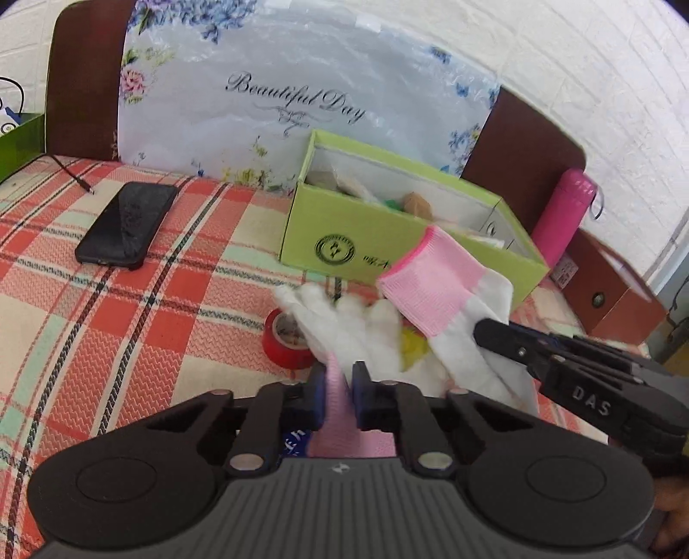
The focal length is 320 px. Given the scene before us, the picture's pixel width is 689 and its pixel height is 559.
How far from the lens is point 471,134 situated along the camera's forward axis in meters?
0.363

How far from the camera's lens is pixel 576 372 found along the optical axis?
10.7cm

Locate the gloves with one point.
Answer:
(358, 327)

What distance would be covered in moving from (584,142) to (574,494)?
0.567 meters

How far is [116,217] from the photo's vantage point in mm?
260

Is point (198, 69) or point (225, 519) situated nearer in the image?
point (225, 519)

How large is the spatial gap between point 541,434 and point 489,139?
0.419 metres

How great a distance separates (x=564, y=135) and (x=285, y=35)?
0.411 meters

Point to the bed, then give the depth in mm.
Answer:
(86, 310), 192 mm

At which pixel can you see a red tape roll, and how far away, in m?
(284, 344), 0.216 m

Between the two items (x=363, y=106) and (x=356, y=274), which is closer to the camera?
(x=356, y=274)

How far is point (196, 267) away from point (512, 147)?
1.398 feet

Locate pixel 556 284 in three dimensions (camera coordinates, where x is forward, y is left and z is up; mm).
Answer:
(483, -391, 11)

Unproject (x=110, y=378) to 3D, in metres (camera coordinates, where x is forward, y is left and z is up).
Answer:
(0.168, 0.154, -0.059)

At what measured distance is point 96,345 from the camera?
0.178 m

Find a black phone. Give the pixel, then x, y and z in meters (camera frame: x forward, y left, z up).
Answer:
(125,224), at (0.258, 0.211, 0.065)

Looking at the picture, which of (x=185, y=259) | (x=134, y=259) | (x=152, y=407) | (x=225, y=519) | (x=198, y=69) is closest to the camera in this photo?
(x=225, y=519)

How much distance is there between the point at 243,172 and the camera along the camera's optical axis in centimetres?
39.3

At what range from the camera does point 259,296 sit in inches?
10.38

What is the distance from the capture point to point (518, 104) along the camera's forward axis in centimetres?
32.9

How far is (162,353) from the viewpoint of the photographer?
19.7 centimetres
